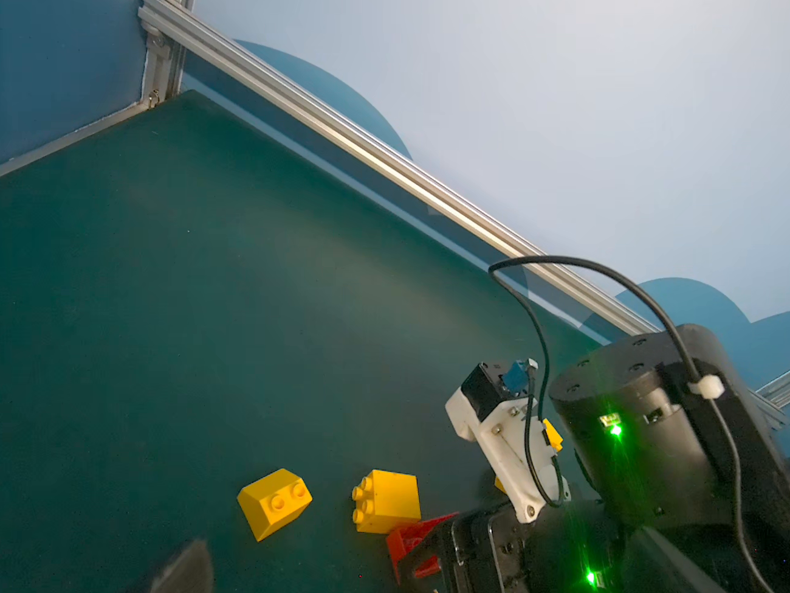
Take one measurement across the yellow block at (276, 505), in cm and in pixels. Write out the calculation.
Physical size: about 3.2 cm
Opposite edges: (262, 478), (286, 523)
Apparent size = sqrt((286 - 262)^2 + (523 - 478)^2) = 51 px
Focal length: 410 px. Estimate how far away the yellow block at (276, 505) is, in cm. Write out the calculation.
Distance from the camera = focal length * physical size / apparent size = 410 * 3.2 / 51 = 25.7 cm
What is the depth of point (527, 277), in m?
0.702
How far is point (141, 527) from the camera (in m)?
0.235
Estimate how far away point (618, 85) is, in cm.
53.8
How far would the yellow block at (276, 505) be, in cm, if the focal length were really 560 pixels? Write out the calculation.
Distance from the camera = focal length * physical size / apparent size = 560 * 3.2 / 51 = 35.1 cm
